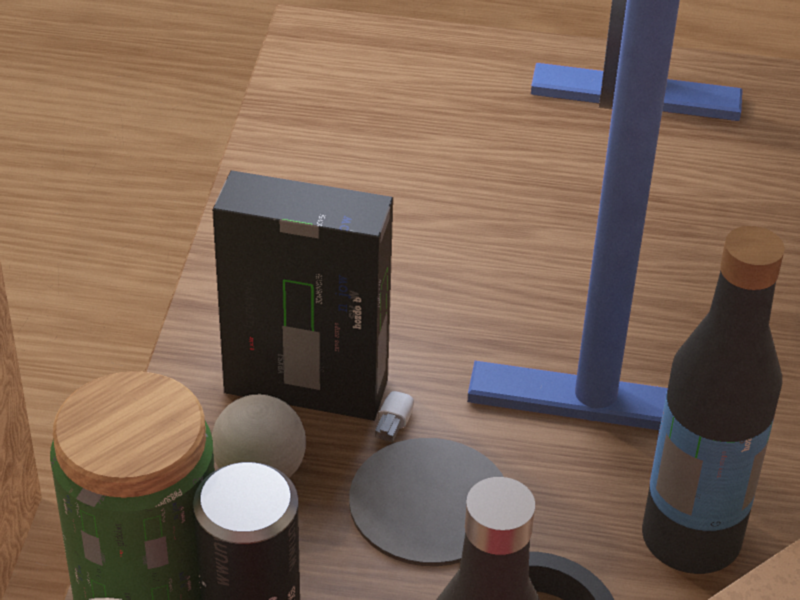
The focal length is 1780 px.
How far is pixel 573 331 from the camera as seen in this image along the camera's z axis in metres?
1.187

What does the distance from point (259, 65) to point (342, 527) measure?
46.7 centimetres

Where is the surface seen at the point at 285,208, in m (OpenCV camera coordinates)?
(-0.066, -0.053, 1.032)

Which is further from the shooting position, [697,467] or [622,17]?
[622,17]

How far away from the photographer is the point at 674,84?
4.494ft

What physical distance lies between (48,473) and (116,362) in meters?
0.184

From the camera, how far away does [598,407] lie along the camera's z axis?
1.120 metres

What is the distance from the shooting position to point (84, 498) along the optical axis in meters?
0.904

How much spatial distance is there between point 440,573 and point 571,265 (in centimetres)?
28.5

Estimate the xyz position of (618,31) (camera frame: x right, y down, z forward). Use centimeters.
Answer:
(13.1, -16.1, 106.8)

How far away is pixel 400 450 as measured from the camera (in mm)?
1101

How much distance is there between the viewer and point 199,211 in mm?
2327

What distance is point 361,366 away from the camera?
1.092 m

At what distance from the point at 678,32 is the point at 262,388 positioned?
1665 millimetres

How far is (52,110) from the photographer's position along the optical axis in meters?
2.474

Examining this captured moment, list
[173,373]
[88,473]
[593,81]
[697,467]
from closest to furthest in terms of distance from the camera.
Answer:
[88,473]
[697,467]
[173,373]
[593,81]

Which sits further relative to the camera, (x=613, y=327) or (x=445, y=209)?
(x=445, y=209)

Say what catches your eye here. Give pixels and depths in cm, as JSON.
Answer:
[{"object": "coaster", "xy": [417, 499], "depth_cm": 107.3}, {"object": "ball", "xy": [259, 434], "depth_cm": 104.3}]
